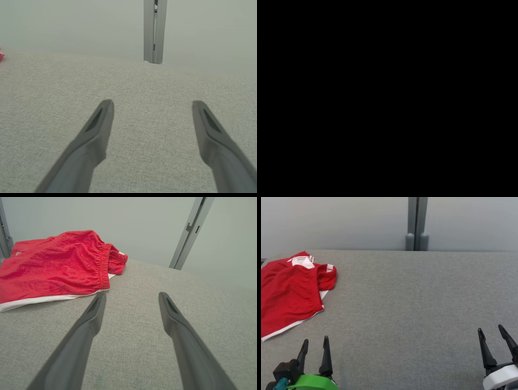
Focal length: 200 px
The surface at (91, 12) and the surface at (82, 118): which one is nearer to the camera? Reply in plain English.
Closer: the surface at (82, 118)

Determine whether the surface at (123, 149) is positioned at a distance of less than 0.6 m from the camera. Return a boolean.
True

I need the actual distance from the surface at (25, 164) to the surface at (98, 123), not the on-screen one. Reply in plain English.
Somewhere around 0.186 m.

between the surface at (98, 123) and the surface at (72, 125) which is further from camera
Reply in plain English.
The surface at (72, 125), it's more distant.

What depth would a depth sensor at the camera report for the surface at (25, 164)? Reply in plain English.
0.235 m from the camera.

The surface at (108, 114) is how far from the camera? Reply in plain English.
I'd say 0.100 m.

